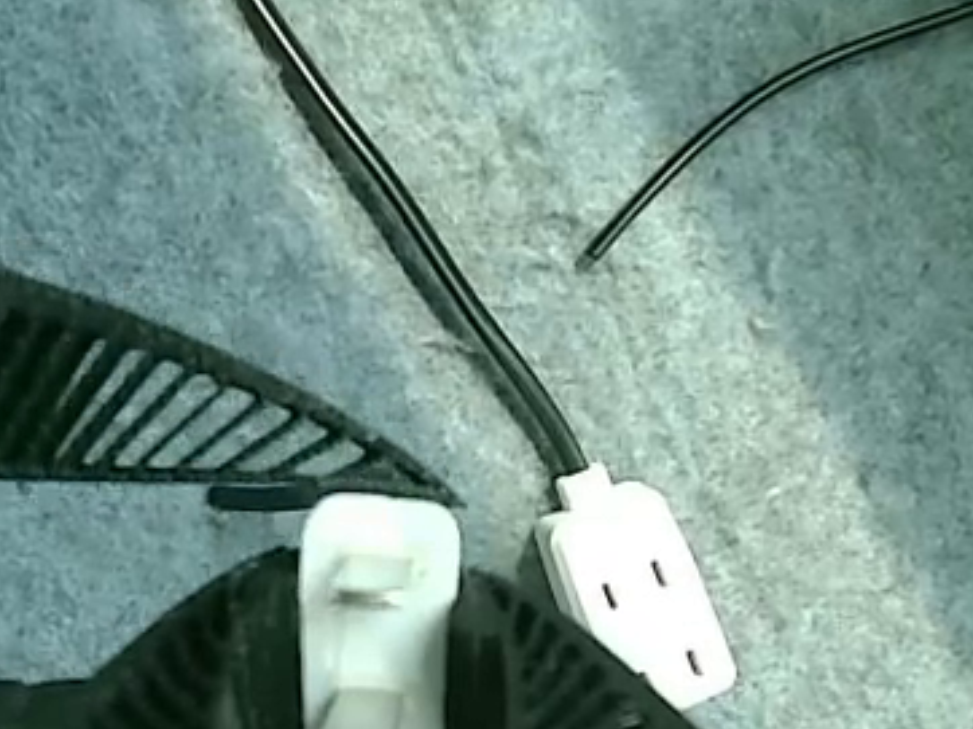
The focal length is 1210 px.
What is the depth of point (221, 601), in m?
0.103
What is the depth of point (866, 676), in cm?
29.3
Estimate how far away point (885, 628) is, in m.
0.293
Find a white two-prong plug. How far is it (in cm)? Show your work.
Position in the image: (372, 649)
Edge pixels: (299, 629), (447, 629)
Span in the image = 447 - 299 = 148 px
True span ≈ 1.3 cm
Distance = focal length × true span / span in the image = 1210 × 1.3 / 148 = 10.6 cm
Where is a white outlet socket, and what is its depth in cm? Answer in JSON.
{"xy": [641, 593], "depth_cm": 26.0}
